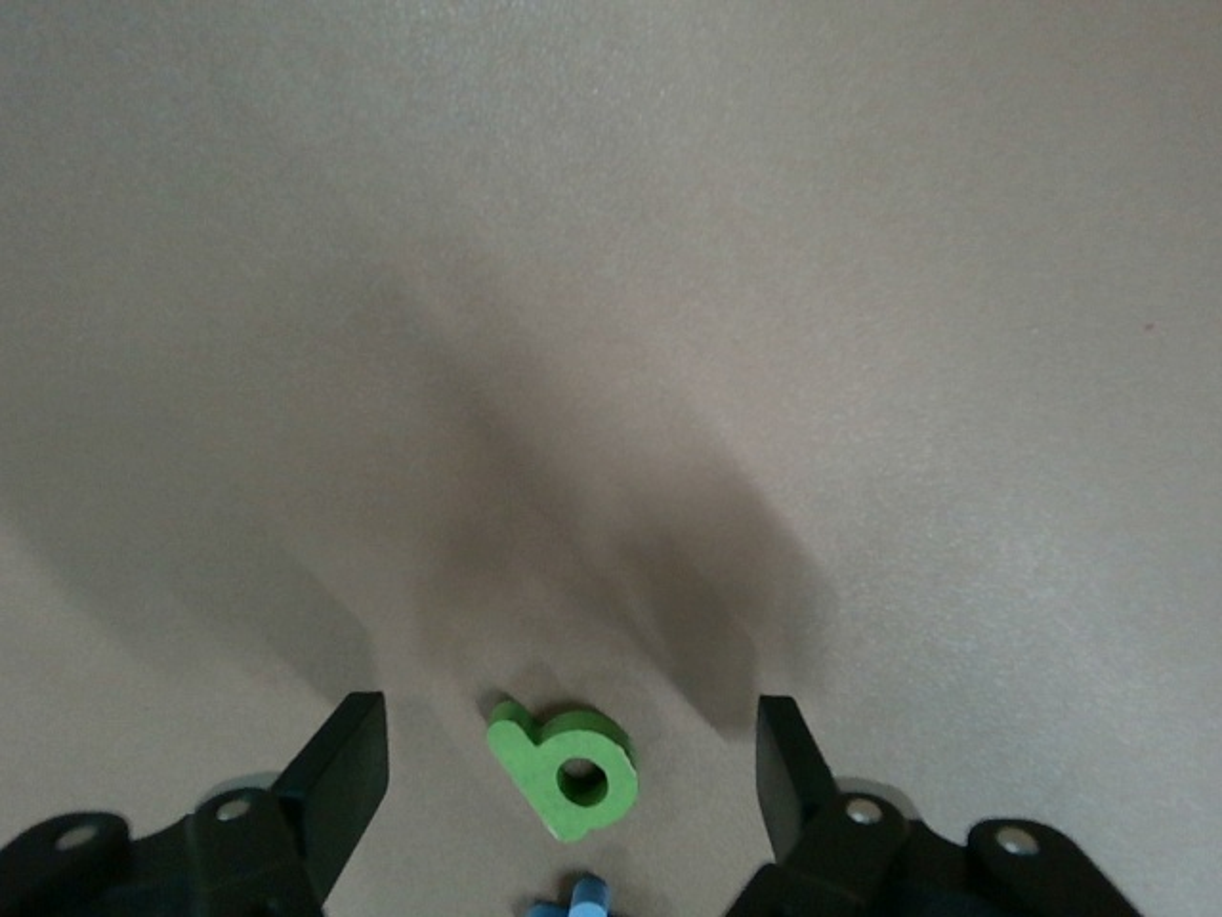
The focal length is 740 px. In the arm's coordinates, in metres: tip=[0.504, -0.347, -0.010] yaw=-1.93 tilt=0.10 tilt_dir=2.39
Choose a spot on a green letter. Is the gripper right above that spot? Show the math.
Green letter: at (566, 768)
Going straight down, the gripper lands at: (570, 746)
Offset right in the picture ≈ -0.001 m
Offset up in the picture ≈ -0.004 m
Picture right, in the arm's axes = (cos(yaw), sin(yaw)) = (cos(-1.93), sin(-1.93)) = (-0.352, -0.936)
Picture up, in the arm's axes = (-sin(yaw), cos(yaw)) = (0.936, -0.352)
Move = offset right × picture right + offset up × picture up = -0.001 × (-0.352, -0.936) + (-0.004) × (0.936, -0.352) = (-0.003, 0.002) m
New position = tip + move = (0.504, -0.347) + (-0.003, 0.002) = (0.501, -0.345) m
Distance to move = √((-0.003)² + 0.002²) = 0.004 m
Lined up (within 0.02 m)? 0.004 < 0.02, so yes
